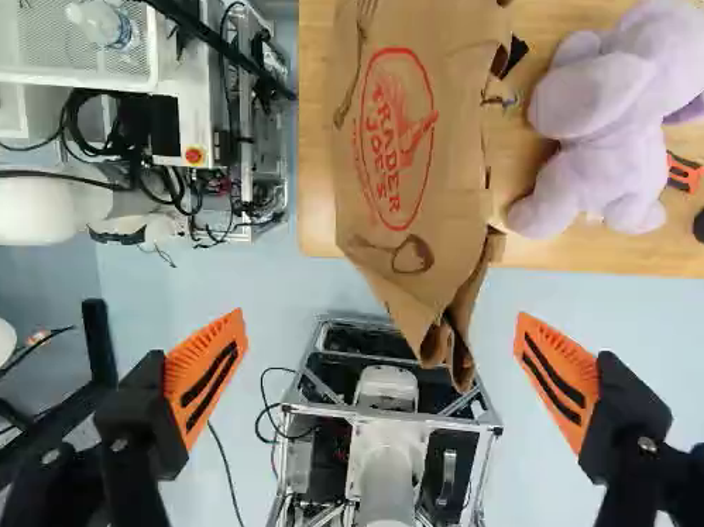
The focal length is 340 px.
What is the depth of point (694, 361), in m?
1.40
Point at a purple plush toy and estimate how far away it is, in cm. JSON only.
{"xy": [651, 72], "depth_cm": 34.1}
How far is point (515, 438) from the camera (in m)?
1.50
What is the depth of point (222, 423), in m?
1.51
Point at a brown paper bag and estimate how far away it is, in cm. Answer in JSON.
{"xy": [421, 21], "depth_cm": 27.4}
